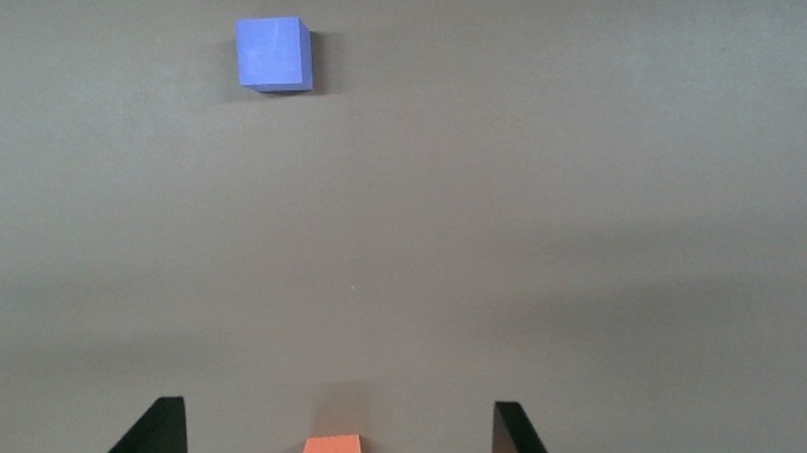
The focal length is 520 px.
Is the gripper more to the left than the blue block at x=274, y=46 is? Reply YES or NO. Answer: NO
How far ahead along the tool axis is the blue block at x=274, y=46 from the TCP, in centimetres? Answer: ~34.2 cm
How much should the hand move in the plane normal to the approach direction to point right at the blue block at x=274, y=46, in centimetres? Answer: 8.2 cm left and 18.3 cm up
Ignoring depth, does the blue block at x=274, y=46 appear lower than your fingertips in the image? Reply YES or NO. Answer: NO
